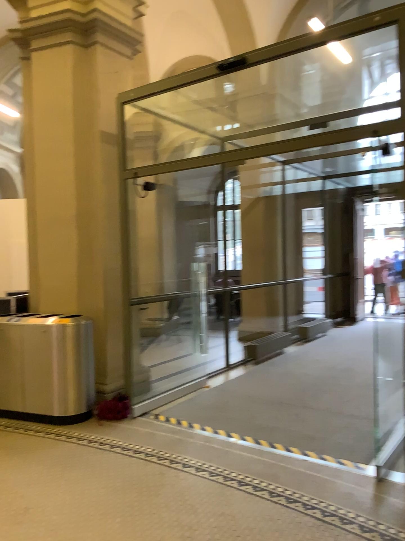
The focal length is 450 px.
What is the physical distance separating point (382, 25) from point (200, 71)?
1.64 meters

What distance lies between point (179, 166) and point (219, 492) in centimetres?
280

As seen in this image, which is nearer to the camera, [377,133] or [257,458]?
[377,133]

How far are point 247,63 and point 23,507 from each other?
12.2 feet

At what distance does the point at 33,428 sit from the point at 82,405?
0.48 metres

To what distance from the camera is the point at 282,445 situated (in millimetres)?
3719

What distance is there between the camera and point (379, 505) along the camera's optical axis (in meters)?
2.83

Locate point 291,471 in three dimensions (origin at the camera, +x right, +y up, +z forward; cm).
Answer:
(64, -146, 326)

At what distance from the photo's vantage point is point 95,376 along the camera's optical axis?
495 centimetres

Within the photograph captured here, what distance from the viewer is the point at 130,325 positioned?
473cm

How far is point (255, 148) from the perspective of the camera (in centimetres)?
378

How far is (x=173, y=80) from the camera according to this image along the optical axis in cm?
430

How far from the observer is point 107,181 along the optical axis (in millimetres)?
4984

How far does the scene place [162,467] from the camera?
3.37 metres

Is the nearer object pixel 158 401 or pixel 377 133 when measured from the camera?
pixel 377 133

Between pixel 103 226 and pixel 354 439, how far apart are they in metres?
3.26

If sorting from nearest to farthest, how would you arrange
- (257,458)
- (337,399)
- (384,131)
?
(384,131)
(257,458)
(337,399)

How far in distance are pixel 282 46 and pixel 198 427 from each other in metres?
3.34

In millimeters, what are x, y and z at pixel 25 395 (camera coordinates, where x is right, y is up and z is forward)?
(-1765, -1249, 4461)

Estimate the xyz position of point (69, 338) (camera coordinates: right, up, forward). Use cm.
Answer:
(-129, -67, 434)

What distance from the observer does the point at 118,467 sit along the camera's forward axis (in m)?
3.40

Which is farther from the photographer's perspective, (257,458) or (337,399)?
(337,399)

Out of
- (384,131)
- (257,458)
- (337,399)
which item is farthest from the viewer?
(337,399)
